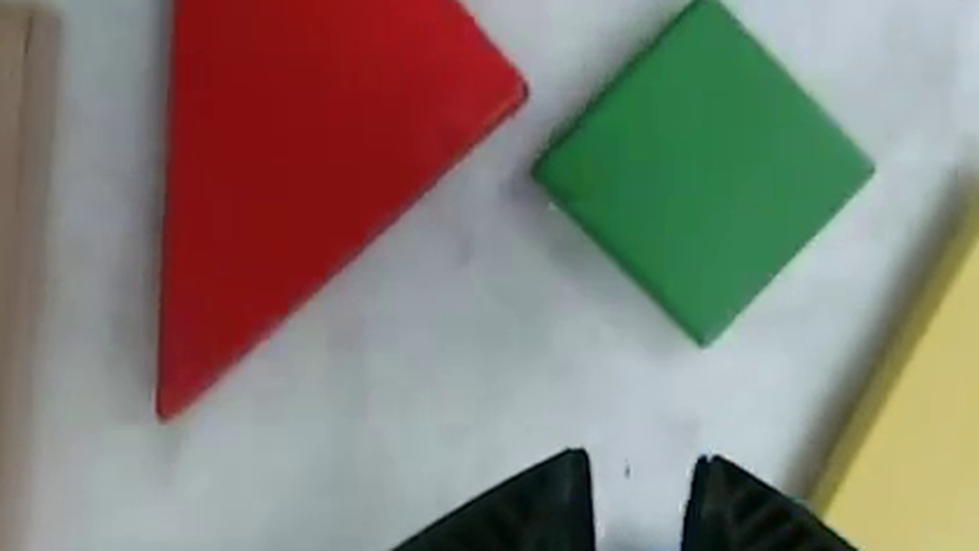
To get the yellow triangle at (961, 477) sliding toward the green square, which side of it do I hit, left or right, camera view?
right
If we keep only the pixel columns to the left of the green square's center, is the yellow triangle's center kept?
no
